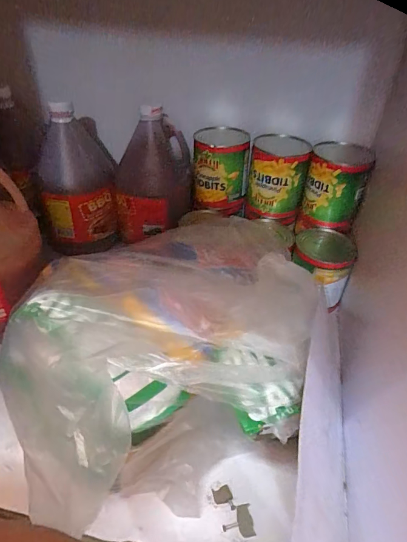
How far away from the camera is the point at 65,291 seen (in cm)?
35.4

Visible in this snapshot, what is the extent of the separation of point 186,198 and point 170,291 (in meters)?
0.347

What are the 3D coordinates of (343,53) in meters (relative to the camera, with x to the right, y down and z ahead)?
(0.239, -0.370, 0.627)

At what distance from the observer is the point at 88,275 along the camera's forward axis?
1.218ft

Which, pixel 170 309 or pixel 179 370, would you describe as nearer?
pixel 179 370

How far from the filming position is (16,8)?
20.72 inches

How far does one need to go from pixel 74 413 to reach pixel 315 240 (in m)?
0.505

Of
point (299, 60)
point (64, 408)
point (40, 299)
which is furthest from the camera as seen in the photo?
point (299, 60)

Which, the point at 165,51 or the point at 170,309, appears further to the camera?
the point at 165,51

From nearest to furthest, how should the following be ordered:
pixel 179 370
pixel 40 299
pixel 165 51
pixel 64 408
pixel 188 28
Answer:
pixel 64 408 < pixel 179 370 < pixel 40 299 < pixel 188 28 < pixel 165 51

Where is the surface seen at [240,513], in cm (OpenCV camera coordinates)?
(4.0, 26.2, 39.2)

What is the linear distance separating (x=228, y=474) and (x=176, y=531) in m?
0.082

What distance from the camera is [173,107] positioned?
702 mm

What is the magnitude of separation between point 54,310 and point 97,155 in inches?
16.28

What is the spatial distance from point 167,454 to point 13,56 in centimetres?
72.4

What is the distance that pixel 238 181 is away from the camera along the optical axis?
2.136 ft

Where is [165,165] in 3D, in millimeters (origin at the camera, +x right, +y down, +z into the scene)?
(-66, -185, 645)

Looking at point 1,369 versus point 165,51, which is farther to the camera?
point 165,51

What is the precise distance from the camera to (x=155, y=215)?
0.671 metres

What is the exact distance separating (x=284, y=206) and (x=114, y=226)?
0.312 metres

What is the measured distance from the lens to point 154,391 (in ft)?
1.150

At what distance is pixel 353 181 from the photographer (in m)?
0.596

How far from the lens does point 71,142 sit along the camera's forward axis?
0.652 m
